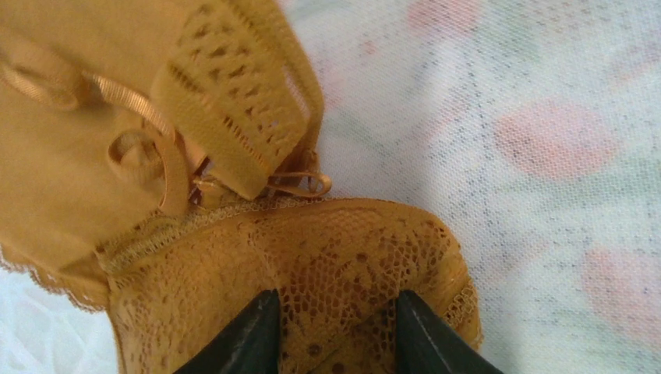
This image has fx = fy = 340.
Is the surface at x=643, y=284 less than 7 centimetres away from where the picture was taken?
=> No
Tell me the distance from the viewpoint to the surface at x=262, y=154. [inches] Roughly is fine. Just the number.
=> 4
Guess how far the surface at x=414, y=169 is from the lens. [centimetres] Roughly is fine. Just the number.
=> 11
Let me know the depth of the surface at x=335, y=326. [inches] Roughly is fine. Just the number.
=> 3
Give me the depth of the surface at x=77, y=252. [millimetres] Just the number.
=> 117
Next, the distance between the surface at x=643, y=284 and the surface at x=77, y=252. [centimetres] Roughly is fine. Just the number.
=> 17
